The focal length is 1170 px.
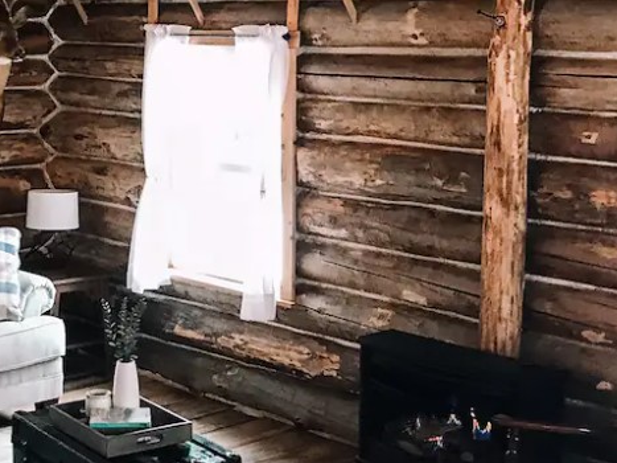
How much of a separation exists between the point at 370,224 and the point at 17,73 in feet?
9.25

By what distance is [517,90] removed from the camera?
5111 millimetres

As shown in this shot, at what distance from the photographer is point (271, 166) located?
6.24m

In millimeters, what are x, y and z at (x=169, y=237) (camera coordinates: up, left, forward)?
(-35, 827, 6921)

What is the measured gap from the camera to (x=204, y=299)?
22.4ft

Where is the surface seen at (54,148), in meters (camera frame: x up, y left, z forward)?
(0.55, 1.69, 7.68)

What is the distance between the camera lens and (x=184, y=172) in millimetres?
6814

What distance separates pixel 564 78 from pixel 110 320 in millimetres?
2172

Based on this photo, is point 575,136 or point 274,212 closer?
point 575,136

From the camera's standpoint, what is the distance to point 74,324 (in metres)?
7.34

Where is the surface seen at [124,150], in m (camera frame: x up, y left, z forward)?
(0.51, 1.15, 7.26)

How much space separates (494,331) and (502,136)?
87 cm

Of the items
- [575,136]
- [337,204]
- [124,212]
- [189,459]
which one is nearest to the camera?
[189,459]

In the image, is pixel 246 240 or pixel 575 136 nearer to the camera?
pixel 575 136

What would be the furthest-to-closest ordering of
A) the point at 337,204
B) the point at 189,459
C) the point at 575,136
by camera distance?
the point at 337,204 > the point at 575,136 > the point at 189,459

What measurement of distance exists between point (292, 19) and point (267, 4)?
25 centimetres

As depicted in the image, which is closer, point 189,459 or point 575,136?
point 189,459

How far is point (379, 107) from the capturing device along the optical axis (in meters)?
5.83

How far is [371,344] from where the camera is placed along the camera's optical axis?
5413 mm

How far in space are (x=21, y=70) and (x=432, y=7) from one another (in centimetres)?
312

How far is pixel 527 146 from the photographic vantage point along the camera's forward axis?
5.18 m

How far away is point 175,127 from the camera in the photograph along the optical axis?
6765 millimetres

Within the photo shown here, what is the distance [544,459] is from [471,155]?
140 centimetres
